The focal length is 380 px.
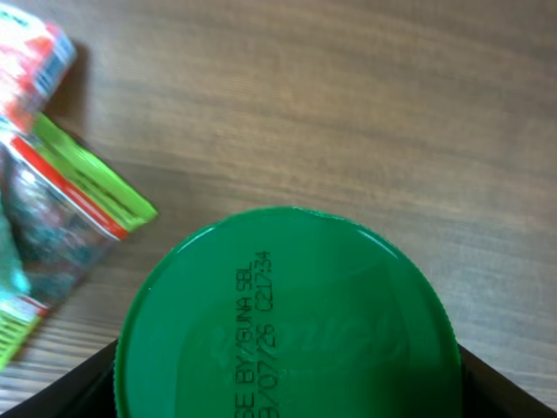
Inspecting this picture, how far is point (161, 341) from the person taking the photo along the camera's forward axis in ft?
0.220

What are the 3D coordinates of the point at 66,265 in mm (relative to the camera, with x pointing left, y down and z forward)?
(141, 38, 253)

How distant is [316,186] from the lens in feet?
0.966

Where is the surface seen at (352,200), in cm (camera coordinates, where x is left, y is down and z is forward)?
(-5.9, -0.7, 29.8)

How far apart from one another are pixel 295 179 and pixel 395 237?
0.308 feet

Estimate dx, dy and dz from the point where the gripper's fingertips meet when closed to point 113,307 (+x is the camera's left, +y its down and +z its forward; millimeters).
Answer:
(123, 37, 181)

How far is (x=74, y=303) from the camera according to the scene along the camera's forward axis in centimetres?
27.3

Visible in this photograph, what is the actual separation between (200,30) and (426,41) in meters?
0.183

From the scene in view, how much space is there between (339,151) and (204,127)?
0.106 metres

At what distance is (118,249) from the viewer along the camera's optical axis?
0.909 ft

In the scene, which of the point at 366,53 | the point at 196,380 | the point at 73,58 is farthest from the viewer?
the point at 366,53

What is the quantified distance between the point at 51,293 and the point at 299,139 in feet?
0.674

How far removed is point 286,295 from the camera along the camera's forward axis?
0.070 m

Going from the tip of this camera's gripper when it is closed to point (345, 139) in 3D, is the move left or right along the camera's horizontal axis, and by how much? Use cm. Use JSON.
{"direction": "right", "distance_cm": 5.1}

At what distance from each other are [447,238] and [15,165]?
12.61 inches

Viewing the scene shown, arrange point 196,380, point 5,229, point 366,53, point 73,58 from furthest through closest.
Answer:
point 366,53 → point 73,58 → point 5,229 → point 196,380

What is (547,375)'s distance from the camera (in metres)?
0.318

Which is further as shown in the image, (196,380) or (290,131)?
(290,131)

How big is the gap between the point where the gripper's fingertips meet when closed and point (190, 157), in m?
0.213

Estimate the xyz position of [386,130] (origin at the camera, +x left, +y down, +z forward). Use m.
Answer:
(-0.088, -0.063, 0.302)

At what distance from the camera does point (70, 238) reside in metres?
0.251

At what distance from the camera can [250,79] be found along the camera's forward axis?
0.948 ft

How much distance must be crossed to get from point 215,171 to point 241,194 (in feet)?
0.087

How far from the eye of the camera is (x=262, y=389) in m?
0.064

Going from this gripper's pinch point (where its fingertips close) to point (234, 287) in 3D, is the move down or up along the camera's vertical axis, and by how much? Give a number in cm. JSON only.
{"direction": "up", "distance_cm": 2.0}

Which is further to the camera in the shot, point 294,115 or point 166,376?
point 294,115

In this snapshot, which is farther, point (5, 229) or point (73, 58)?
point (73, 58)
